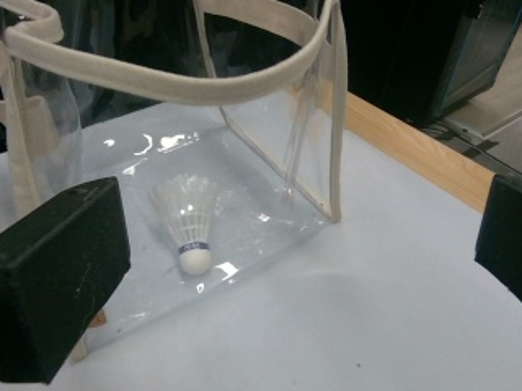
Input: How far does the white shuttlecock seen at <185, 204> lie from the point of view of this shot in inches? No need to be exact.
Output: 14 in
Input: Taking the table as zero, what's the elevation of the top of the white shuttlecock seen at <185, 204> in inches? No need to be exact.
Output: 1 in
